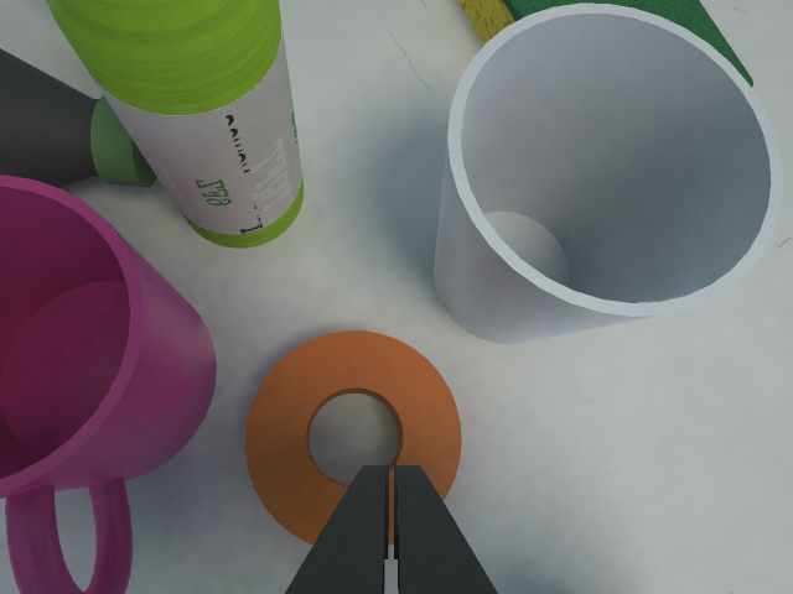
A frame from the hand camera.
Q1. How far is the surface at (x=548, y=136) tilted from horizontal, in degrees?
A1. 83

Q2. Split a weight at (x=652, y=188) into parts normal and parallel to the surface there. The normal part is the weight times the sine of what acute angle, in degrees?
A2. 7

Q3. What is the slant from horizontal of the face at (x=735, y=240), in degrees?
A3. 83

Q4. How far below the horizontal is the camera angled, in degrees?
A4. 74

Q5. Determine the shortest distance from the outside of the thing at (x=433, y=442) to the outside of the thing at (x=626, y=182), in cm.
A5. 2.0

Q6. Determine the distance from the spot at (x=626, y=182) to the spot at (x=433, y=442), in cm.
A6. 10.6

